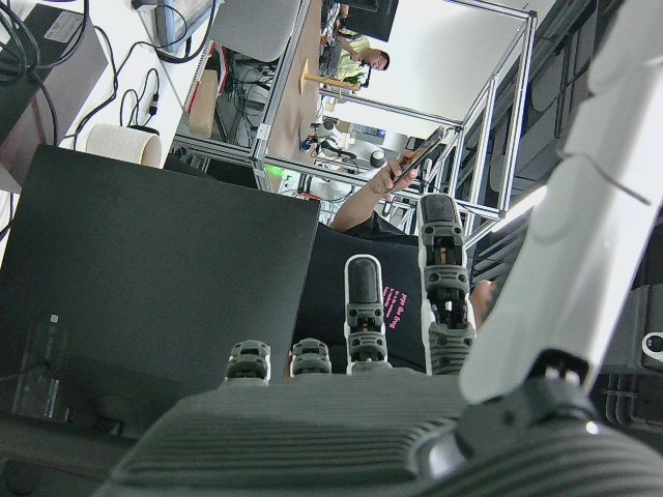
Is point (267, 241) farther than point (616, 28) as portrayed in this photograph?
Yes

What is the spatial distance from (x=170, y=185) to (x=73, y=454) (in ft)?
0.87

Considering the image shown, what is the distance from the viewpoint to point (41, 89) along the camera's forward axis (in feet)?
1.75

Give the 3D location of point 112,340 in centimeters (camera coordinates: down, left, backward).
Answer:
(9.1, 22.6, -49.2)

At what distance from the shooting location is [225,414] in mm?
80

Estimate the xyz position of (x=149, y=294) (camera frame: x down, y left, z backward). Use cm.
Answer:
(4.4, 18.8, -49.2)

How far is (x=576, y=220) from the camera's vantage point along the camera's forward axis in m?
0.07

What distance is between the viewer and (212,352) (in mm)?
488

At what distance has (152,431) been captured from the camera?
7.9 centimetres

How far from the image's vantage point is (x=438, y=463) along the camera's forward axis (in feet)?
0.23

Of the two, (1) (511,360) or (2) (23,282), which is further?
(2) (23,282)

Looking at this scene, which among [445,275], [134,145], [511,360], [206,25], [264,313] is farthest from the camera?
[206,25]

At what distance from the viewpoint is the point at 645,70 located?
0.241ft

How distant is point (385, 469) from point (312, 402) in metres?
0.02

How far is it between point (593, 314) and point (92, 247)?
0.51 metres

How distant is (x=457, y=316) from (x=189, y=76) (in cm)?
112.2

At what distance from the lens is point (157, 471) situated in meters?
0.07

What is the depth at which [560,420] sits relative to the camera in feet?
0.22

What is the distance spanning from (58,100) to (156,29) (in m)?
0.43

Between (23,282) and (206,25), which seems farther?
(206,25)

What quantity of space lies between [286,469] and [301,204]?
0.43 m

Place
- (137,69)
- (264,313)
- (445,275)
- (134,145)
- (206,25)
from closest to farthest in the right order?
(445,275) → (264,313) → (134,145) → (137,69) → (206,25)

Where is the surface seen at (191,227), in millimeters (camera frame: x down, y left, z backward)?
(-25, 146, -494)
